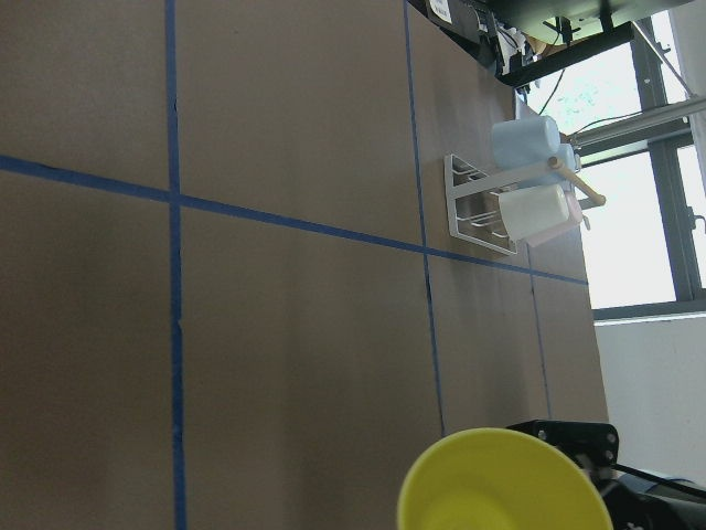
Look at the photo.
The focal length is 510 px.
- the surface at (574, 414) depth estimate: 42 in
- farther from lens, the surface at (412, 182) or the surface at (207, 322): the surface at (412, 182)
- shallower of the surface at (124, 330) and the surface at (232, 293): the surface at (124, 330)
- the surface at (412, 182) / the surface at (232, 293) distance: 14 in
